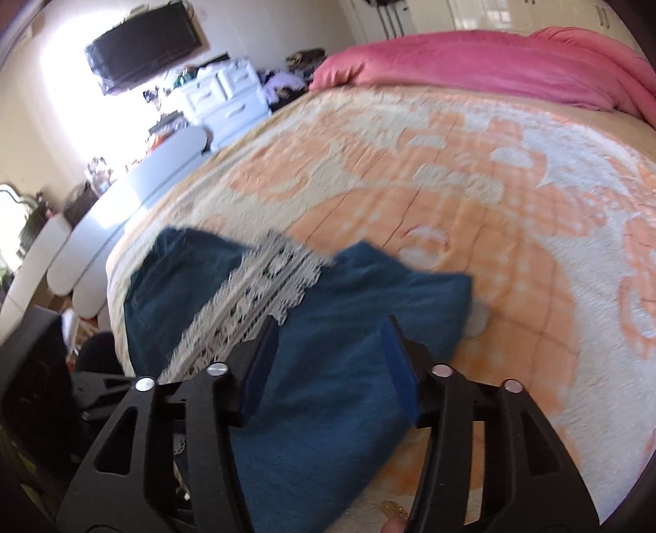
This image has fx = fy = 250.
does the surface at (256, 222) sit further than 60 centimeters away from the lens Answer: No
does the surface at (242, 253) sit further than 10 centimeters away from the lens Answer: Yes
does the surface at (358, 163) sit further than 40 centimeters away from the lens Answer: No
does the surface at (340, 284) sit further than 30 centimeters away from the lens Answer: No
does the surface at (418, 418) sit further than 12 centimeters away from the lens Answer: No
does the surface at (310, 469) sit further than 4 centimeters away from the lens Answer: Yes
